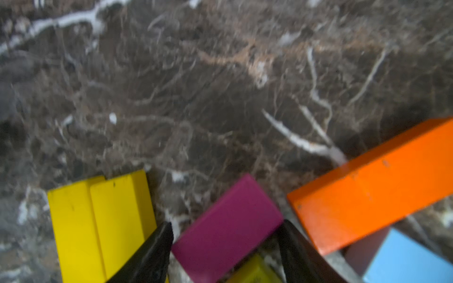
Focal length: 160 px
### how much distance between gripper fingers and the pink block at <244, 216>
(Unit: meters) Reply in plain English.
0.020 meters from the fingertips.

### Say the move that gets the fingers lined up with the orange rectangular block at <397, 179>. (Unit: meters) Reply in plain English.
Move 0.085 meters to the right and 0.036 meters up.

